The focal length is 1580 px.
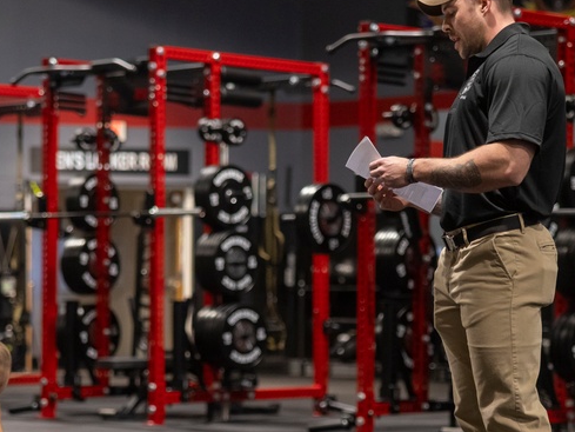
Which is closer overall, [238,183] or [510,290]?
[510,290]

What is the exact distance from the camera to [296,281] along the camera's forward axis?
1627 cm

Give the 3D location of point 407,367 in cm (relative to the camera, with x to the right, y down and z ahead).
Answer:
(80, 101, 1055)

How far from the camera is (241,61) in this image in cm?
1090

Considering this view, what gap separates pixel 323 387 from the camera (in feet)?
36.5

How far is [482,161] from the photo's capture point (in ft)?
13.0

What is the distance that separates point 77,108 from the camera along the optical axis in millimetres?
12495

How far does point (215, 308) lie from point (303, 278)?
17.9 ft

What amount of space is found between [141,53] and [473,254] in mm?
13469

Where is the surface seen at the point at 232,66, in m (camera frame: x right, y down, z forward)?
(-0.39, -1.05, 11.10)

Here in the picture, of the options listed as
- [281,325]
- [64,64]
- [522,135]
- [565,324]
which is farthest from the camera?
[281,325]

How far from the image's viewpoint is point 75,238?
11783 millimetres

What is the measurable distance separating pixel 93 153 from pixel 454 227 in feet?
42.1

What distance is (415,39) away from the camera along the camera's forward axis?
9.83m

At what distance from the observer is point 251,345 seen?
1062cm

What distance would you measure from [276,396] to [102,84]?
2579 millimetres

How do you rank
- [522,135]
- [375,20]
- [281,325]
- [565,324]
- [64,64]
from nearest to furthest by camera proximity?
[522,135]
[565,324]
[64,64]
[281,325]
[375,20]

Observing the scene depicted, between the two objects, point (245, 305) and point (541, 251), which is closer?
point (541, 251)

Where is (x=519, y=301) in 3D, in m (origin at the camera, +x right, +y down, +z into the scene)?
(0.60, 0.22, 4.09)

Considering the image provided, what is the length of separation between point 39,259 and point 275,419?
6271mm

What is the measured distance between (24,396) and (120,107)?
3062 mm

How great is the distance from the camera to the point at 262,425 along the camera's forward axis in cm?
1060
